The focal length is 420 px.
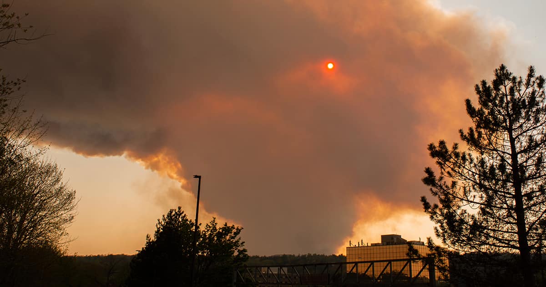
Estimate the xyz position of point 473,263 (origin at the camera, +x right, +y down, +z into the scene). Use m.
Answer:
(10.60, 6.34, 22.09)

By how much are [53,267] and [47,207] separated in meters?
20.8

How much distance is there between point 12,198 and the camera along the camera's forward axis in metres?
25.8

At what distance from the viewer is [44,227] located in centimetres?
3256

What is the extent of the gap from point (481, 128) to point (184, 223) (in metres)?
49.1

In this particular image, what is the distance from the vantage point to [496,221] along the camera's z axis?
71.8ft

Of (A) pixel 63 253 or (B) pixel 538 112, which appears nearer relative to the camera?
(B) pixel 538 112

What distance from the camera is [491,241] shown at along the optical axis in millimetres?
21953

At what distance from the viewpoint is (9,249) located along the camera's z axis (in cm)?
3011

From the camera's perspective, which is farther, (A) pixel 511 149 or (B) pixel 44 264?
(B) pixel 44 264

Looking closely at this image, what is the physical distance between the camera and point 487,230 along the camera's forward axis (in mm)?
22078

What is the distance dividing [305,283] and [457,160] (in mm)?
17197

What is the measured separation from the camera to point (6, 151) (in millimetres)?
21344

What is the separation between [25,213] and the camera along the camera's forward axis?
31016 mm

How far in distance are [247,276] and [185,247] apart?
880 inches

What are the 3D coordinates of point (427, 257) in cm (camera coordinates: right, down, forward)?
(886, 651, 2397)

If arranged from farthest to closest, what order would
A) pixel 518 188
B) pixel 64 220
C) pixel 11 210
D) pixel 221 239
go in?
pixel 221 239
pixel 64 220
pixel 11 210
pixel 518 188

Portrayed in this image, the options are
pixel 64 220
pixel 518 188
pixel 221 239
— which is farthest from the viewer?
pixel 221 239

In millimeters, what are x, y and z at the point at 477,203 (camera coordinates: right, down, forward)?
(11154, 3263, 22781)

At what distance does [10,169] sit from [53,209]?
31.9 feet

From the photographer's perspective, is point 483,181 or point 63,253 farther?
point 63,253

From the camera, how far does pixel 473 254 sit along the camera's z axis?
883 inches

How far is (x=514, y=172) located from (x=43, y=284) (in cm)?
5756
